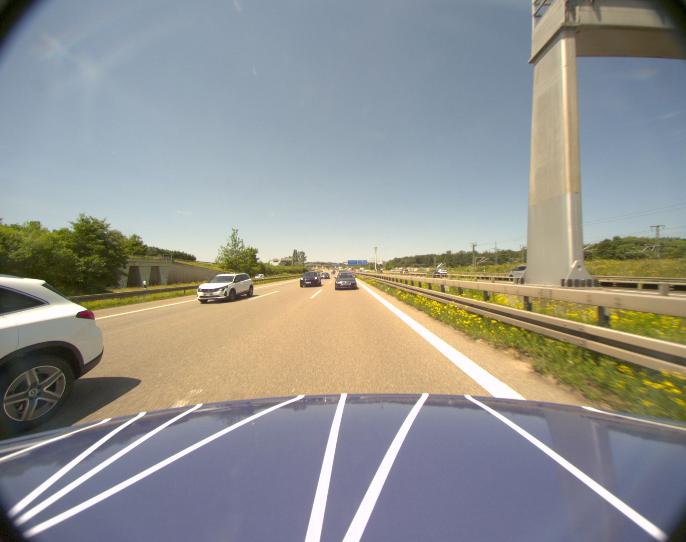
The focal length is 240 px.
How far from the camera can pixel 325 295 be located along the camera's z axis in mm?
16443

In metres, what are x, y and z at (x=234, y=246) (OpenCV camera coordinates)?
(-20.63, -5.14, 45.11)

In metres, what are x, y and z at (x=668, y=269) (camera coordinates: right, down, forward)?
(32.32, -0.44, 24.02)

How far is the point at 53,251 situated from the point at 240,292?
1565cm

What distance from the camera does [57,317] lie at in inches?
114

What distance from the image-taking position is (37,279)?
63.4 ft

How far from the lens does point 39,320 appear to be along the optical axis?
270 cm

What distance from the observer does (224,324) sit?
8.16 meters

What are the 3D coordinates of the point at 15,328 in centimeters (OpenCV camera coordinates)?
(-347, 58, 254)

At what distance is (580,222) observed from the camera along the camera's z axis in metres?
5.04

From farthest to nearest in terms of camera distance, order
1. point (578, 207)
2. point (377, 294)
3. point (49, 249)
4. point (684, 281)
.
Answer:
point (684, 281) → point (49, 249) → point (377, 294) → point (578, 207)

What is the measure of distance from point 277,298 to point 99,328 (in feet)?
40.8

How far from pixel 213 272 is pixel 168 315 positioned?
6797 centimetres

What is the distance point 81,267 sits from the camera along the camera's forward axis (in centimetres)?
2013

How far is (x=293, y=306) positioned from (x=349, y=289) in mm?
8109

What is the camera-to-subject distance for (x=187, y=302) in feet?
49.6

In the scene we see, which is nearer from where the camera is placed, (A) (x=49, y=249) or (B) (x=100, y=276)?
(A) (x=49, y=249)

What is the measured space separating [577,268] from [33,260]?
3250cm

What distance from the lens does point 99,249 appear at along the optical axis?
2117 cm

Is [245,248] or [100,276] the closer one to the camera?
[100,276]

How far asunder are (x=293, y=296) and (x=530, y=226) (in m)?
14.0

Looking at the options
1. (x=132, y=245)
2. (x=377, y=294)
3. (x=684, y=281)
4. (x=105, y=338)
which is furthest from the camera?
(x=132, y=245)
